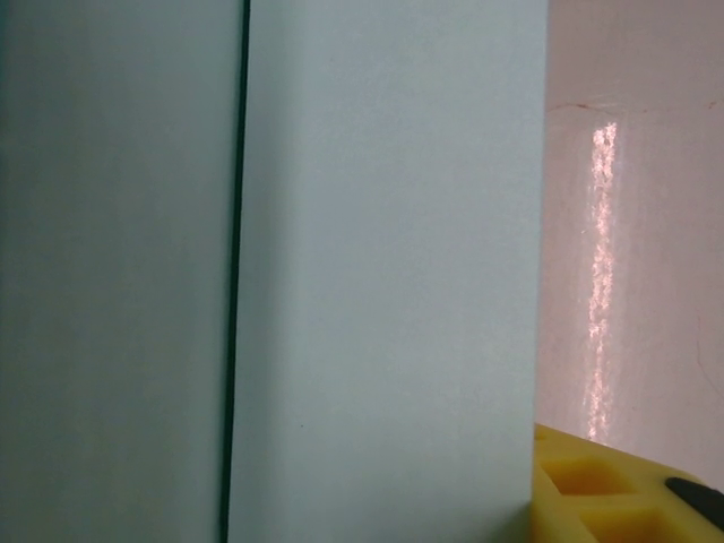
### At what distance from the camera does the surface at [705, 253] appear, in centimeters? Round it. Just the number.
16

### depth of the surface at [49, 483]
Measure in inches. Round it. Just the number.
2

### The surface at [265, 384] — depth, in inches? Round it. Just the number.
2

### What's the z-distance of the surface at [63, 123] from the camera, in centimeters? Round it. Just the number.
6

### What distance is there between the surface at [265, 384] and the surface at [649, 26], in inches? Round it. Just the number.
7

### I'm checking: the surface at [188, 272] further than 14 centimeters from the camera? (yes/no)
no

